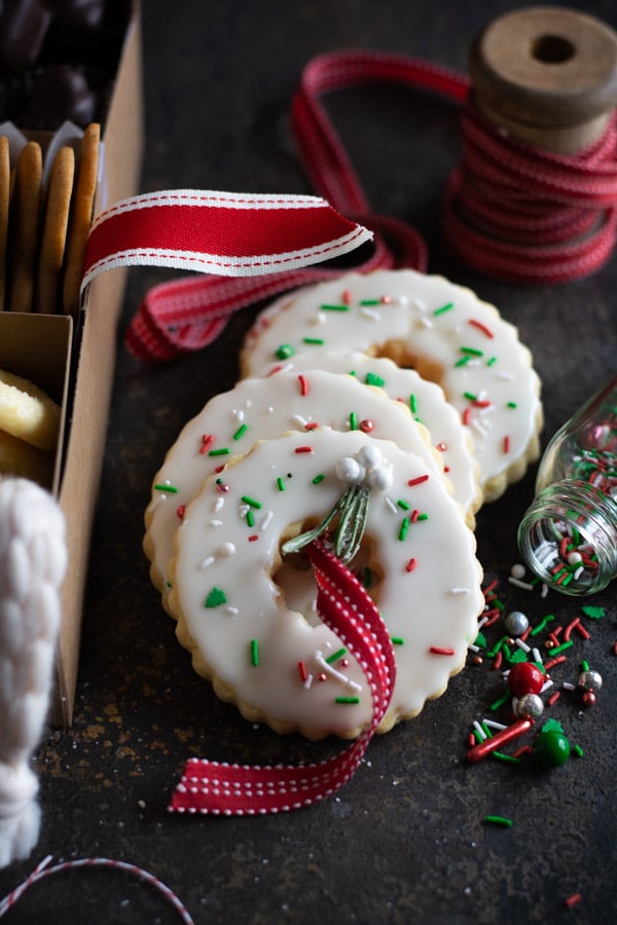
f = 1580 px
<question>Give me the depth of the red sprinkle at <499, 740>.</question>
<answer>About 0.380 meters from the camera.</answer>
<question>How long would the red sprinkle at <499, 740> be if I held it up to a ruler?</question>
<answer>I'd guess 0.018 meters.</answer>
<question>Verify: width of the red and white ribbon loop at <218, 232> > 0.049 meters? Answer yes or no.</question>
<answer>no</answer>
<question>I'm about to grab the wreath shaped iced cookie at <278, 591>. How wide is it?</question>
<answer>Probably around 0.073 meters.</answer>
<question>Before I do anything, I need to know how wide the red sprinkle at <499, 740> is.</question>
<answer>I'd put it at 0.003 meters.</answer>
